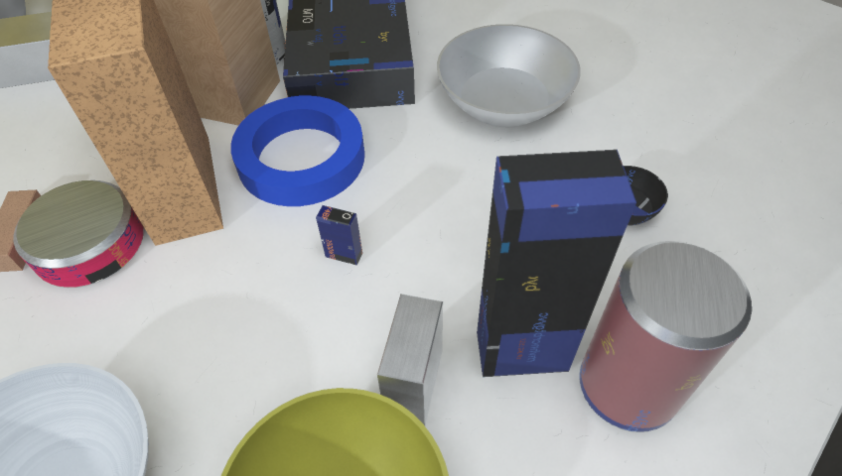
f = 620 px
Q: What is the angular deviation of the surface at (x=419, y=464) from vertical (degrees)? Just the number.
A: 32
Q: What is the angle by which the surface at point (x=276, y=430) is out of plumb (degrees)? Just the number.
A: 23
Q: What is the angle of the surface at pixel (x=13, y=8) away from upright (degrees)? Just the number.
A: 11
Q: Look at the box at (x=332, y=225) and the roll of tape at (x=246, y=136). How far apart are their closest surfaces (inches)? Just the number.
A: 1.9
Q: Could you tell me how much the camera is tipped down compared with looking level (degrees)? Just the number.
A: 53
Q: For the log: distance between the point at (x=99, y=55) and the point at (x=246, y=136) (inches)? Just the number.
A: 7.0
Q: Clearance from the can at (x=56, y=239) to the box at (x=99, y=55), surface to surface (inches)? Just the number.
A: 0.3
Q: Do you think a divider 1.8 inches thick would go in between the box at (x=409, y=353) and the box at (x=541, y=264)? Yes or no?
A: No
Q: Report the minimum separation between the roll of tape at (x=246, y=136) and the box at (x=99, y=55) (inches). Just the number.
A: 0.8
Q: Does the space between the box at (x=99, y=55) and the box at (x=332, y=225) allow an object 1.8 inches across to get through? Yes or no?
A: Yes
